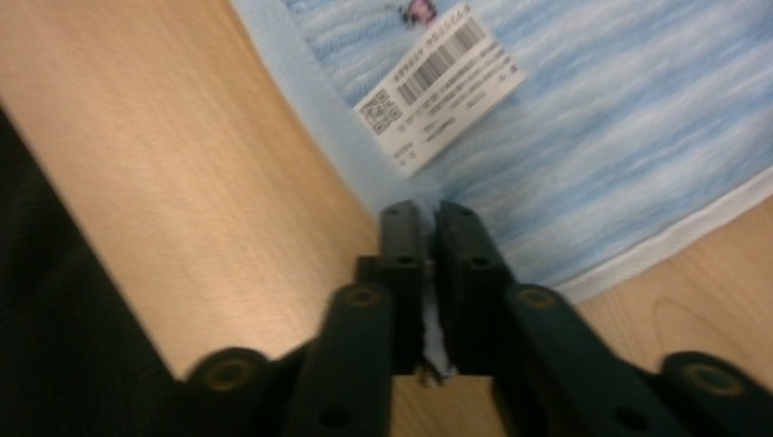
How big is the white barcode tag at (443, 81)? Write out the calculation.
Real span ≈ 4.8 cm
Edge pixels: (375, 139), (493, 39)
Span in the image = √((493 - 375)² + (139 - 39)²) = 155 px
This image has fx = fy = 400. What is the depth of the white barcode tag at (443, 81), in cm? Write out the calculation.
Distance = focal length · real span / span in the image = 400 · 4.8 / 155 = 12.4 cm
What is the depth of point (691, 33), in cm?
12.8
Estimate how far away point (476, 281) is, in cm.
7.5
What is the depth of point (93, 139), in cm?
11.5
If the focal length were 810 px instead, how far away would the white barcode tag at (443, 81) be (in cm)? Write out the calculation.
Distance = focal length · real span / span in the image = 810 · 4.8 / 155 = 25.1 cm
